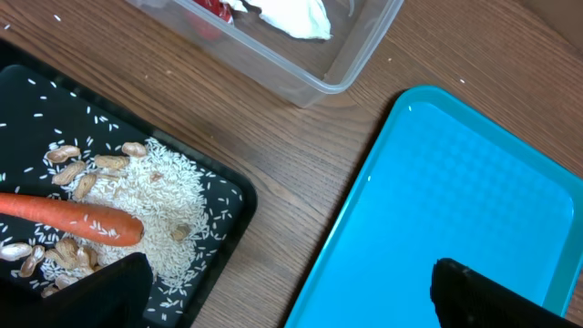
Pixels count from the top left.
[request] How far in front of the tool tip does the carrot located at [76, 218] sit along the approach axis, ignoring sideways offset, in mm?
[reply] 134
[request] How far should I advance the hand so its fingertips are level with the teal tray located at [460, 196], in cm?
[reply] 22.8
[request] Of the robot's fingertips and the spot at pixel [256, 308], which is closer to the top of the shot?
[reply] the robot's fingertips
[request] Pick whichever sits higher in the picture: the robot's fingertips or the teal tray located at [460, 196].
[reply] the teal tray located at [460, 196]
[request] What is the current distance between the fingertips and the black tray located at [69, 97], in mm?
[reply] 291
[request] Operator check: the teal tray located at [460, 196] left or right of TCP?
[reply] right
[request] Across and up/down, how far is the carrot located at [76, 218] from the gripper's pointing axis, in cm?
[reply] left: 18.5 / down: 7.9
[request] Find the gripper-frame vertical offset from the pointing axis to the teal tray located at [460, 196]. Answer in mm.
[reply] down: 115
